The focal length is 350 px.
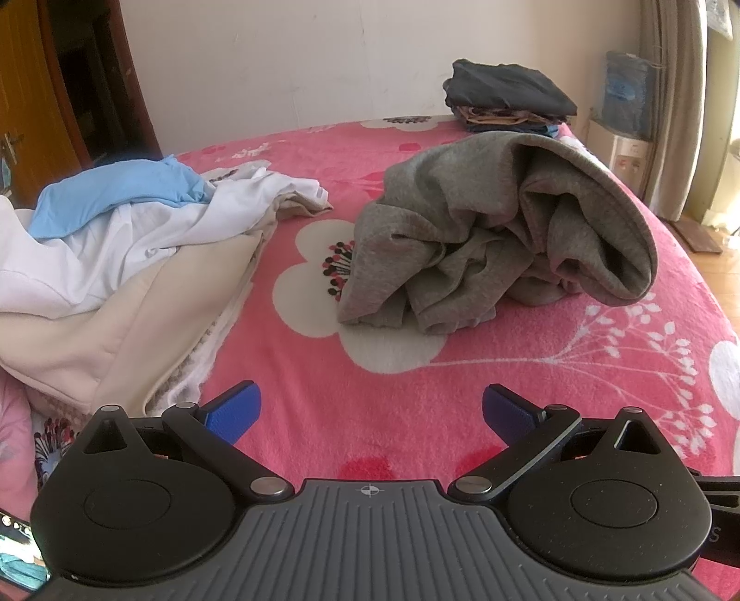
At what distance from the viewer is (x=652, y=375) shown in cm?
25.1

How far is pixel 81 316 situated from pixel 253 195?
25.1cm

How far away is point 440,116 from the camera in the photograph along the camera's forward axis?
78.0 centimetres

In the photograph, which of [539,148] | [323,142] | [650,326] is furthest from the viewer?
[323,142]

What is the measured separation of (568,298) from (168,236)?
43.5cm

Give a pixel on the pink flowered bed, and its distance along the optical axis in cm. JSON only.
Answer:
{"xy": [416, 402], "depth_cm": 28.2}

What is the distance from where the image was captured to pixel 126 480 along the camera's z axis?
54 millimetres

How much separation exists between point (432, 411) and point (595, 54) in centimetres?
178.9

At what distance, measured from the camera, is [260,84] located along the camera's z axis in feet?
4.336

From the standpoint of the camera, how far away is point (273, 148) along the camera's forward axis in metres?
0.728

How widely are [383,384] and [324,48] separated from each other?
5.015ft

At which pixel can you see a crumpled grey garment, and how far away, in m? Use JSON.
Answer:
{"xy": [490, 230], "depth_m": 0.299}

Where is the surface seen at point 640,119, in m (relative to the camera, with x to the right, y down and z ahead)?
(1.209, -0.831, 1.028)

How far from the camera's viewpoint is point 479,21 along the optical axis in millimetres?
1073

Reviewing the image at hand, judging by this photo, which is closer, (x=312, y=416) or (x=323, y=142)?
(x=312, y=416)

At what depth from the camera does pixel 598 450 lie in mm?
67

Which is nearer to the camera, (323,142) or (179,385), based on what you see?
(179,385)

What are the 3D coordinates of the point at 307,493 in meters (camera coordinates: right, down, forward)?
(-0.013, 0.038, 0.061)

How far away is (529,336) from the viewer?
311mm
